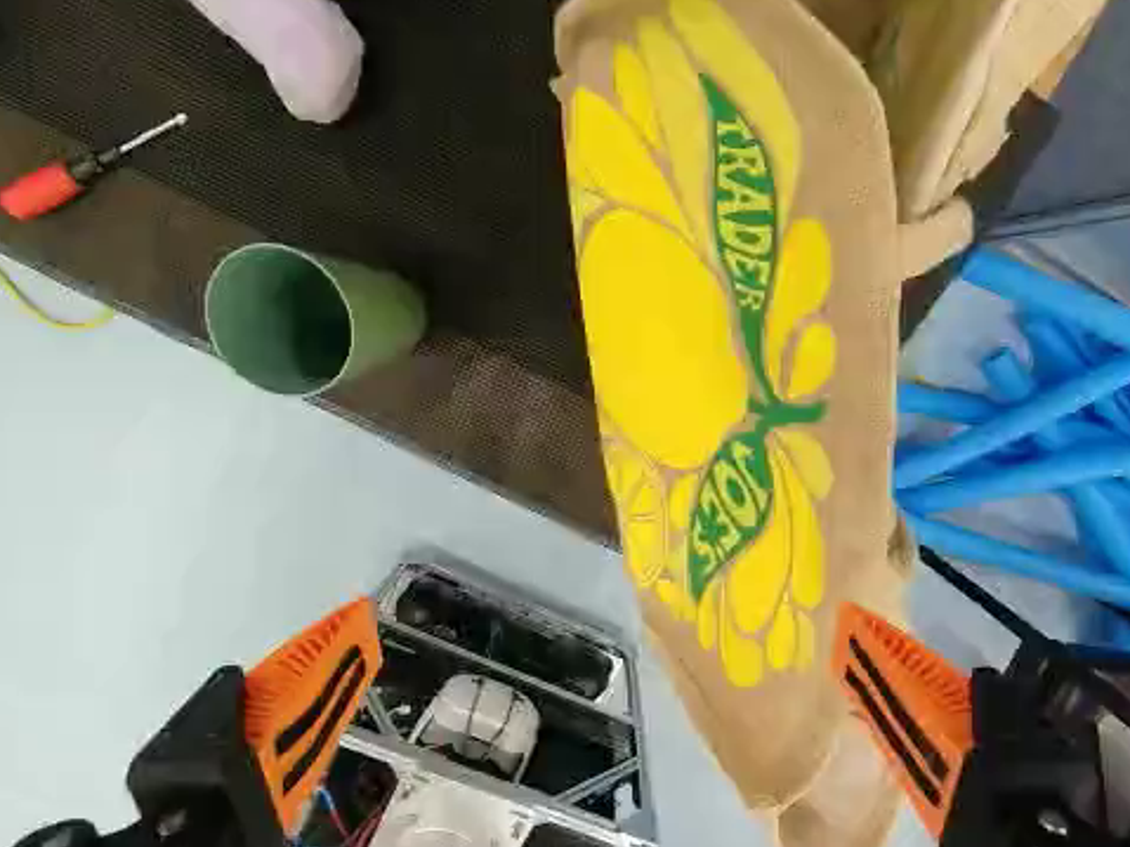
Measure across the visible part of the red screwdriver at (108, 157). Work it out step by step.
Physical size ≈ 16.4 cm
Edge pixels: (5, 209), (184, 119)
Apparent size = √((184 - 5)² + (209 - 119)²) = 200 px
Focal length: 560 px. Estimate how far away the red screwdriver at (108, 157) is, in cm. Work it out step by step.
Distance = focal length · physical size / apparent size = 560 · 16.4 / 200 = 45.9 cm
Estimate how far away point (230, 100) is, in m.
0.43
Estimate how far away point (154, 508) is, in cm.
121.2
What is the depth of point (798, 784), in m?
0.27
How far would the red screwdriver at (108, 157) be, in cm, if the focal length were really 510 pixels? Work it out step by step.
Distance = focal length · physical size / apparent size = 510 · 16.4 / 200 = 41.8 cm
